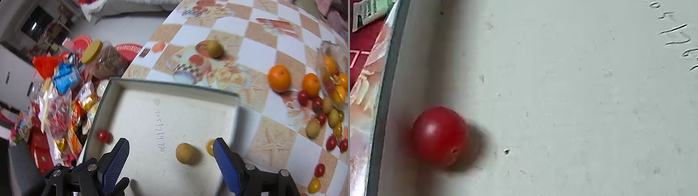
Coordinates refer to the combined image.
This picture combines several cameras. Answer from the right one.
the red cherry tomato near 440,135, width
Somewhere near 2.2 cm.

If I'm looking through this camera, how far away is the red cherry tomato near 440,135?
Estimated at 13.5 cm.

